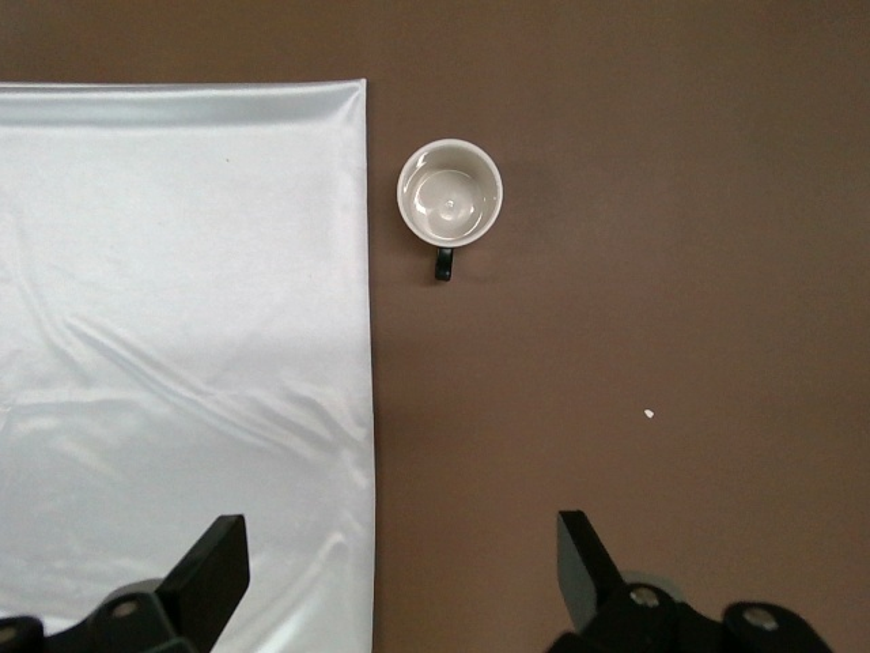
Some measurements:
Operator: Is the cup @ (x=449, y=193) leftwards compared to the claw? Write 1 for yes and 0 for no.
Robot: 0
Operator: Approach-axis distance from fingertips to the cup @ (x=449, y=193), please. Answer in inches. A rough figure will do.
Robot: Roughly 16in ahead of the tips.
